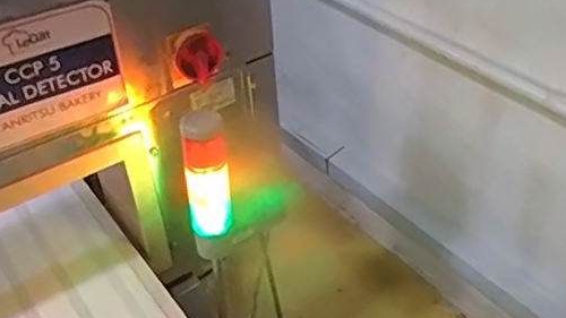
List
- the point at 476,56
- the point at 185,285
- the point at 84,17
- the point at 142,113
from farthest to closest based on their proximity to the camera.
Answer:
the point at 476,56
the point at 185,285
the point at 142,113
the point at 84,17

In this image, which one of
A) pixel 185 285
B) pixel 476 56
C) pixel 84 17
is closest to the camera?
pixel 84 17

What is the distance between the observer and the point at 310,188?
195.4 centimetres

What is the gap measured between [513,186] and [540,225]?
102 mm

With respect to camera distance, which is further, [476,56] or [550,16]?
[476,56]

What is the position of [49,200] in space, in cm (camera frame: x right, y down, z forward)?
(-35.8, 6.4, 101.8)

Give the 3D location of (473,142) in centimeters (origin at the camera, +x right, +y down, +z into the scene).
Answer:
(42.7, -3.8, 145.7)

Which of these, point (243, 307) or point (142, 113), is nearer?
point (142, 113)

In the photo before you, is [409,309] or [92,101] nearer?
[92,101]

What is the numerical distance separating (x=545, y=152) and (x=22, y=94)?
1.021 meters

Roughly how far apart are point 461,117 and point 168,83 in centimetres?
80.8

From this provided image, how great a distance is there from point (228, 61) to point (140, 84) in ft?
0.402

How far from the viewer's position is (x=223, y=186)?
0.807 m

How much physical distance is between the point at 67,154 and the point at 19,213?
0.248 m

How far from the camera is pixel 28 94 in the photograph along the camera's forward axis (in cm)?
74.0

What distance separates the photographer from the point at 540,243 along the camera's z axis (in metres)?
1.426

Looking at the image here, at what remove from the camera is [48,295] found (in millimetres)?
963

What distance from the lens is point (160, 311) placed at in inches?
34.49

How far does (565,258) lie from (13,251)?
1.086 m

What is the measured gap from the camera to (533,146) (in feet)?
4.416

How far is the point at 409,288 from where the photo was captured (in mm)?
1738

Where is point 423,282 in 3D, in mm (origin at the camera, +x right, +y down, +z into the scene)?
(378, 330, 1753)

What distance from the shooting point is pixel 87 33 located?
746mm
